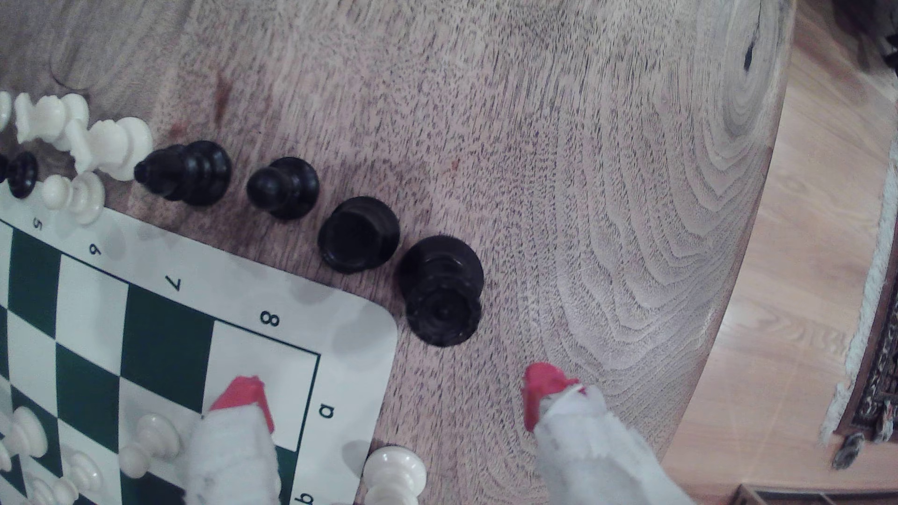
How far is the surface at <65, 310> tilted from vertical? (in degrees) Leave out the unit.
89
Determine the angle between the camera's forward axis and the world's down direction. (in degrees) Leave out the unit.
8
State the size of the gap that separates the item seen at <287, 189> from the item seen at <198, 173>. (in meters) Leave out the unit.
0.015
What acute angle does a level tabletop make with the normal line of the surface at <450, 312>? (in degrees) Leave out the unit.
85
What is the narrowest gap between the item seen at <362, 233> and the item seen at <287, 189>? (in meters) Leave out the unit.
0.010
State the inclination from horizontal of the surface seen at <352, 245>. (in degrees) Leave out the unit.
4
